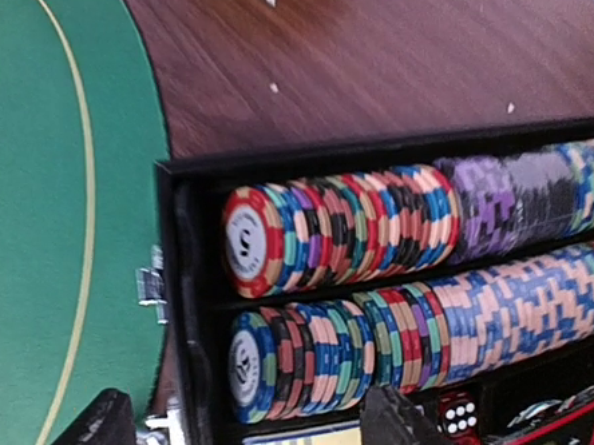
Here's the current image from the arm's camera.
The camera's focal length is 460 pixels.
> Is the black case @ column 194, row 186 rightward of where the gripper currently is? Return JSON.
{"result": false}
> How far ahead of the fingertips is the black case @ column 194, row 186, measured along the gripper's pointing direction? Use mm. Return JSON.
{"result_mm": 87}
